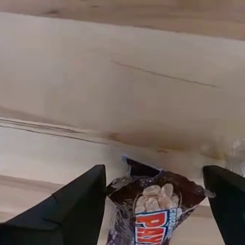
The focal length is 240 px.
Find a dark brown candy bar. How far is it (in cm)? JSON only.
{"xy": [152, 214], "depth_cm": 8.8}
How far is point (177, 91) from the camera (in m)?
0.09
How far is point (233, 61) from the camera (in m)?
0.08
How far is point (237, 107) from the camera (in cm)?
8.9
